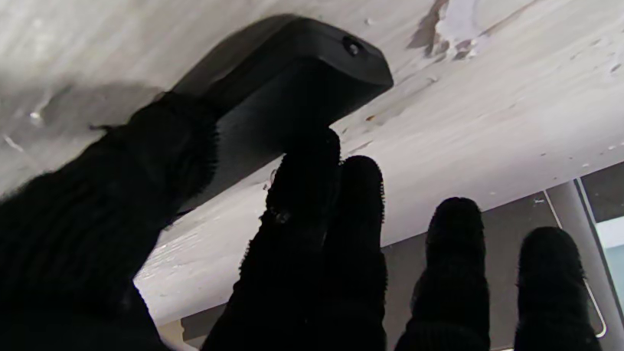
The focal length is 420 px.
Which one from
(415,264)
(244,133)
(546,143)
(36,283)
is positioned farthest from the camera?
(415,264)

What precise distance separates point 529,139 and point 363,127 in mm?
120

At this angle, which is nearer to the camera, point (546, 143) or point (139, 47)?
point (139, 47)

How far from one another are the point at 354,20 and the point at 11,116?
0.082 meters

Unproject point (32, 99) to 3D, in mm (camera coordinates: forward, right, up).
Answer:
(90, -61, 17)

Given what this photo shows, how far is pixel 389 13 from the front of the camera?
94 millimetres

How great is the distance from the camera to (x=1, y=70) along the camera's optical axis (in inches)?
3.16

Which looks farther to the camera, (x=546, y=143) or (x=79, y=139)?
(x=546, y=143)

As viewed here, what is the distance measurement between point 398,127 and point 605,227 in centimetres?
34.9

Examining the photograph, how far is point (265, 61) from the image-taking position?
0.089 meters

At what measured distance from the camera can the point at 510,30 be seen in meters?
0.114

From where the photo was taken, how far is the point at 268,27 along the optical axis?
88 mm

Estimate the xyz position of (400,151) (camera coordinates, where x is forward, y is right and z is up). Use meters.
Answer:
(0.188, 0.040, 0.011)

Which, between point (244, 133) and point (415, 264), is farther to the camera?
point (415, 264)

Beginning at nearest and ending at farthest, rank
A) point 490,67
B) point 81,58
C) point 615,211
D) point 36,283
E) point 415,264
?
point 36,283
point 81,58
point 490,67
point 615,211
point 415,264

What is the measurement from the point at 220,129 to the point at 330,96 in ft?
0.093

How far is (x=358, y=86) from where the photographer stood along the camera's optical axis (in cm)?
9.9

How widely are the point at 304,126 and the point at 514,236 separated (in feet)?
1.370

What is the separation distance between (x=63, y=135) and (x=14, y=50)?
0.034 meters

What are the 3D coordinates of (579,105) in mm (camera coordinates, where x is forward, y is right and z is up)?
(190, 123, 32)

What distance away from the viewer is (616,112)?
0.217 m

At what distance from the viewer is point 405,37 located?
0.343 ft

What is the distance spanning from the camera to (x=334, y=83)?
3.77 inches
